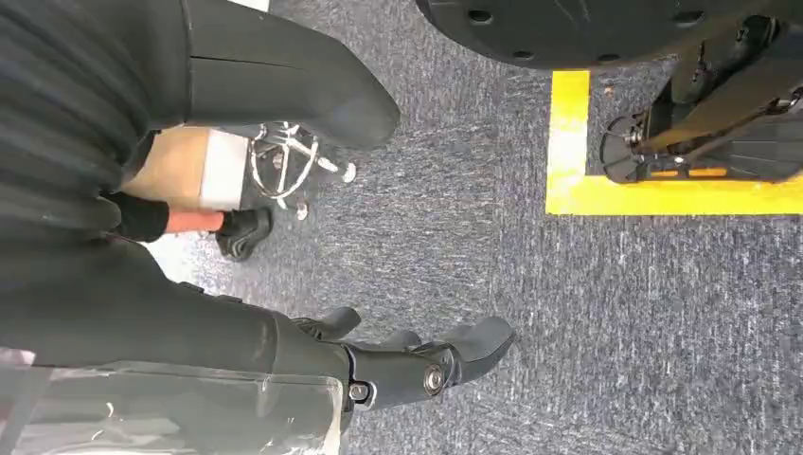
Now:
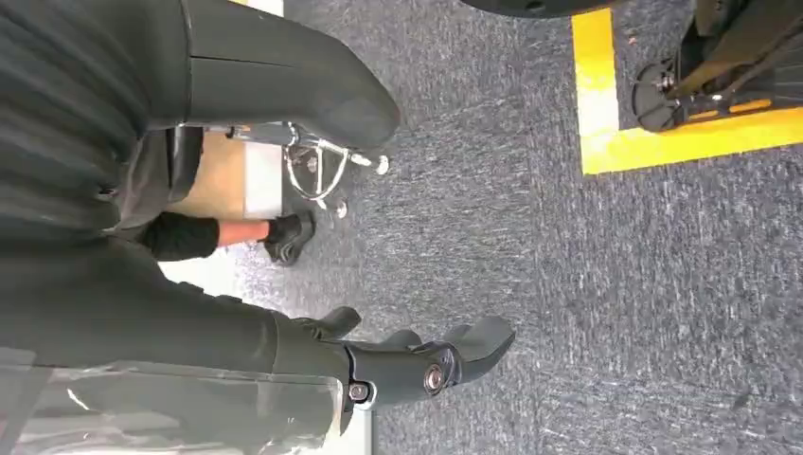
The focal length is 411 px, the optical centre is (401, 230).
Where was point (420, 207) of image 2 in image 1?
[382, 221]
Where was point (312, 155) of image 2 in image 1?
[279, 152]
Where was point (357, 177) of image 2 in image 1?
[322, 181]
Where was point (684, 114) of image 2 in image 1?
[647, 170]
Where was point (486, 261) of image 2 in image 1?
[440, 285]
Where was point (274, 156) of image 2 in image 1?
[238, 147]
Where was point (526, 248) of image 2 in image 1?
[482, 278]
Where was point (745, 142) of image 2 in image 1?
[699, 206]
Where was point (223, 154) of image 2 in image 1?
[184, 137]
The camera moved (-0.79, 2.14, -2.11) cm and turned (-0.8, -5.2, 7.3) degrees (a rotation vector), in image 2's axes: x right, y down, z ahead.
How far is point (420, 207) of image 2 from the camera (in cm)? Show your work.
Same point in image 1: (382, 221)
Lens distortion: small
Corrected for the turn = (382, 221) rotated by (0.8, 5.2, -7.3) degrees = (418, 215)
Parallax in y = 215 - 207 = 8 px, too small to triangulate
Depth ~ 99.7 cm
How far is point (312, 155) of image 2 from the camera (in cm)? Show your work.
Same point in image 1: (279, 152)
Lens distortion: small
Corrected for the turn = (279, 152) rotated by (0.8, 5.2, -7.3) degrees = (309, 161)
Parallax in y = 161 - 155 = 6 px, too small to triangulate
Depth ~ 128.3 cm
